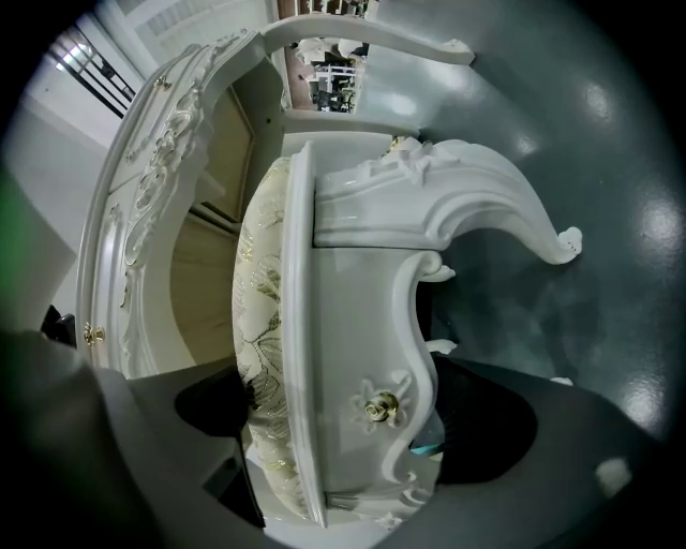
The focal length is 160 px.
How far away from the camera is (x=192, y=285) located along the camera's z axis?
13.80 inches

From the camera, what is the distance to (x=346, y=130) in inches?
18.99

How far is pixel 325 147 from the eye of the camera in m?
0.500

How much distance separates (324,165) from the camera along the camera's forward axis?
50.6cm

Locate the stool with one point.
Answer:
(359, 288)
